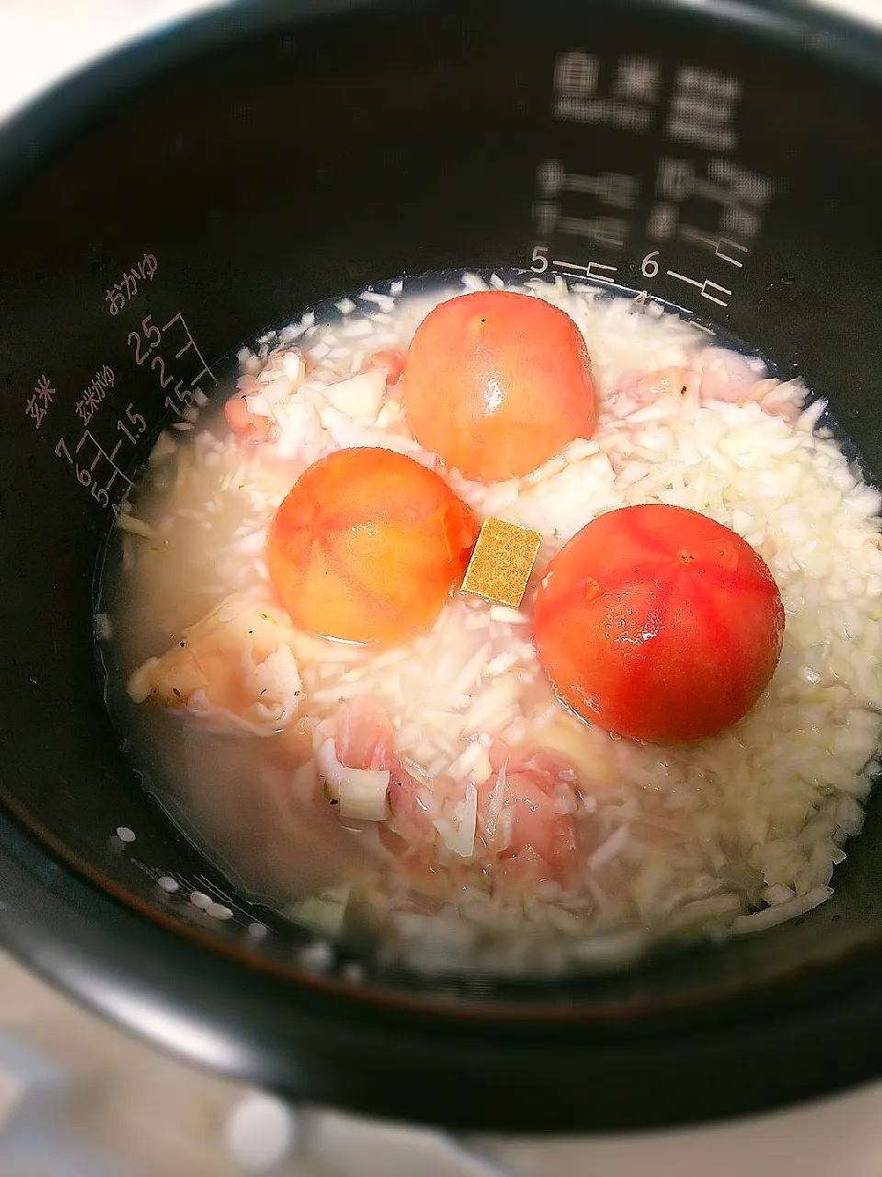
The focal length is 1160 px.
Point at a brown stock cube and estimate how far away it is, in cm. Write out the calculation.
Position in the image: (503, 562)
Edge pixels: (488, 599), (514, 524)
Apparent size = sqrt((514 - 488)^2 + (599 - 524)^2) = 79 px
Actual size: about 2.2 cm
Depth = focal length * actual size / apparent size = 1160 * 2.2 / 79 = 32.3 cm
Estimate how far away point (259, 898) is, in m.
0.294
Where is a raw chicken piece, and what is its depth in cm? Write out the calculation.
Position in the image: (712, 385)
Edge pixels: (610, 394), (803, 387)
Apparent size = sqrt((803 - 610)^2 + (394 - 387)^2) = 193 px
Actual size: about 6.0 cm
Depth = focal length * actual size / apparent size = 1160 * 6.0 / 193 = 36.1 cm
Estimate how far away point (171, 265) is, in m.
0.329
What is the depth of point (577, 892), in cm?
29.0
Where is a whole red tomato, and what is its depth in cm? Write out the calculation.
Position in the image: (658, 624)
Edge pixels: (540, 588), (777, 659)
Apparent size = sqrt((777 - 540)^2 + (659 - 588)^2) = 247 px
Actual size: about 6.1 cm
Depth = focal length * actual size / apparent size = 1160 * 6.1 / 247 = 28.6 cm
